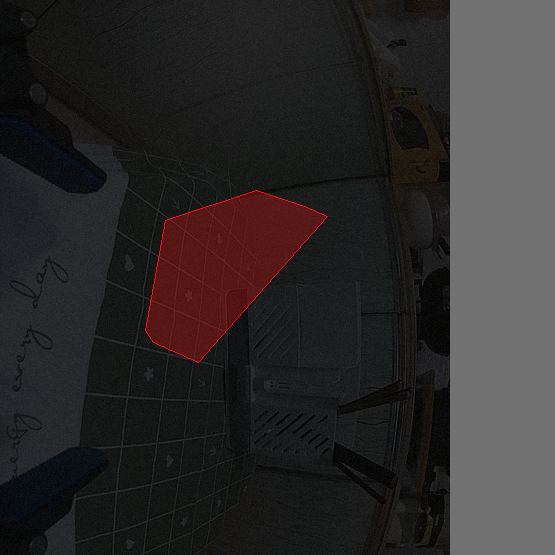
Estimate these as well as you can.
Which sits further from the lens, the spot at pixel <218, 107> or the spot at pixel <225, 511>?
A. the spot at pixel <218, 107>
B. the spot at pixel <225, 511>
A
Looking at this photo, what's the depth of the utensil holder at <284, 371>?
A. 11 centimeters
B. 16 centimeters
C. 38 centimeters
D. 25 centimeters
C
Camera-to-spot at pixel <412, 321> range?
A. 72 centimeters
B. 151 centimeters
A
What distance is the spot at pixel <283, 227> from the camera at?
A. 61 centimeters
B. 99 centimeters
B
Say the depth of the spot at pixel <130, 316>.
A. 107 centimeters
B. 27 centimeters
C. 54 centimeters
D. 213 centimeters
B
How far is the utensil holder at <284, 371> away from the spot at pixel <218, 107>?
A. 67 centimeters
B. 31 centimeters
A
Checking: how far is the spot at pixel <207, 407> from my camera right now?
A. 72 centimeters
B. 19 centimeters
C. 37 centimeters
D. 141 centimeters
C
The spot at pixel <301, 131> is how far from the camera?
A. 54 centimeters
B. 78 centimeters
B
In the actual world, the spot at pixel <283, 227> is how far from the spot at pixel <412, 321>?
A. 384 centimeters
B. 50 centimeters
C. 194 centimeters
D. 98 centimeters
B
